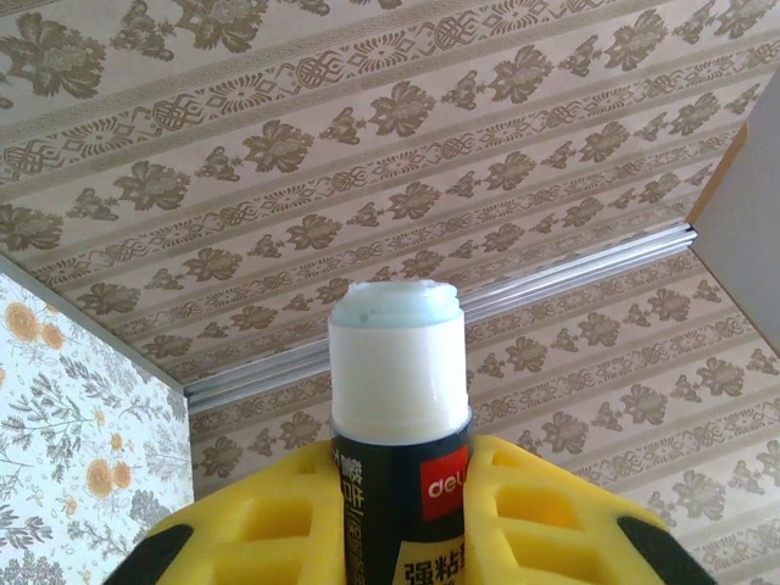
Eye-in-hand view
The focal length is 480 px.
(1) Distance and direction, both horizontal and vertical, from the gripper's aim to the glue stick at [399, 354]? Answer in inches.
Solution: 0.0 to the left, then 1.2 up
